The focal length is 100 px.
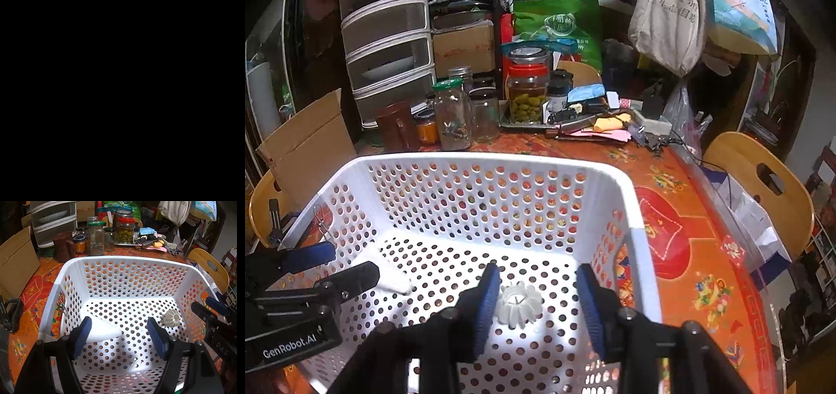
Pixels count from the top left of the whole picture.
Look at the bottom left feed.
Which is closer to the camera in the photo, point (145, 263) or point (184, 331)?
point (145, 263)

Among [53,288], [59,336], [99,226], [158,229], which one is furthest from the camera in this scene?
[158,229]

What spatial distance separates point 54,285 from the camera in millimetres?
120

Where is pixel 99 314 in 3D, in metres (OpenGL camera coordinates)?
(-0.044, -0.040, -0.226)

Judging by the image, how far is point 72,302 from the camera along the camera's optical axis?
0.175 m

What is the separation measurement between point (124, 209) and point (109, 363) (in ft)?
3.357

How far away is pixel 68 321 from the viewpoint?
151 mm

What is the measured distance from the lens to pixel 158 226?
77.9 centimetres

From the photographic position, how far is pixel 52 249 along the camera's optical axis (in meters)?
0.350

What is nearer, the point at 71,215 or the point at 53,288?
the point at 53,288

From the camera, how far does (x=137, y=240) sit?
44.6 cm

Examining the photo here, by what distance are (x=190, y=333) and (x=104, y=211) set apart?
3.337 feet

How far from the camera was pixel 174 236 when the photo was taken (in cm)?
47.6

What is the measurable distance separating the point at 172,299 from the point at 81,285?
254mm

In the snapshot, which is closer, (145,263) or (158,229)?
(145,263)

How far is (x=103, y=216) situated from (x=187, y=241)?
32.66 inches

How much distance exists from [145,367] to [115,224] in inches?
22.66

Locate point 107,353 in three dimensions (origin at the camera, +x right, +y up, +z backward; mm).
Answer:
(-23, -115, -175)

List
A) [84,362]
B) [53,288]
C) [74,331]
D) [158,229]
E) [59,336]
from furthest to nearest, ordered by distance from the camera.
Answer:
[158,229]
[59,336]
[84,362]
[53,288]
[74,331]

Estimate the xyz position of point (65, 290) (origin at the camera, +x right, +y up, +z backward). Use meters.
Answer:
(-0.087, 0.010, -0.145)

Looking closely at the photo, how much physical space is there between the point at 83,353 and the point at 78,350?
4.89 inches

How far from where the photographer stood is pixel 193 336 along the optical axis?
0.186 meters

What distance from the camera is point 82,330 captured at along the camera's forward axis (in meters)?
0.088
